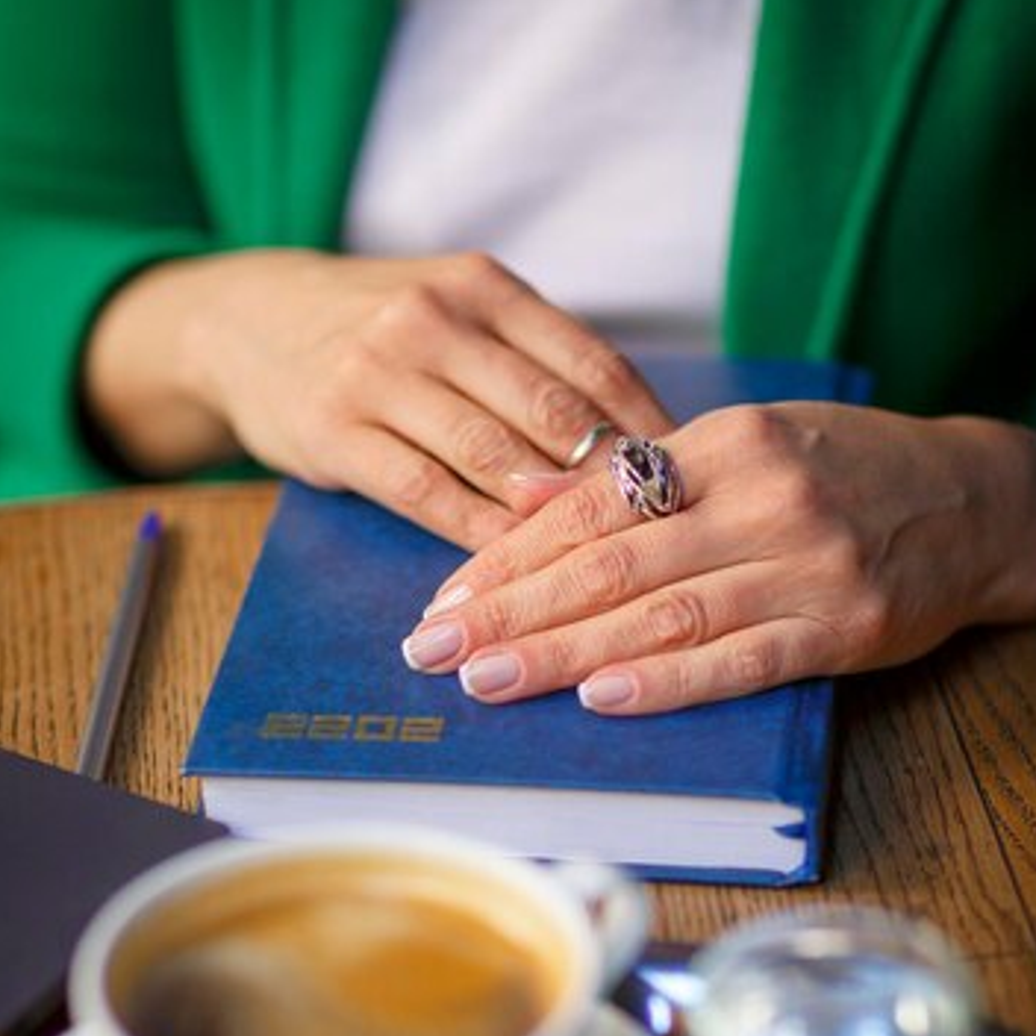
The blue pen — how wide is it in reality?
Answer:
0.3 inches
width of the blue notebook?
a: 3.0 inches
b: 6.1 inches
Answer:
b: 6.1 inches
Using depth, how far is the blue pen seen at (x=122, y=648) from the blue notebook seen at (x=516, y=757)?
a: 3.9 inches
b: 2.5 inches
c: 6.0 inches
Answer:
c: 6.0 inches
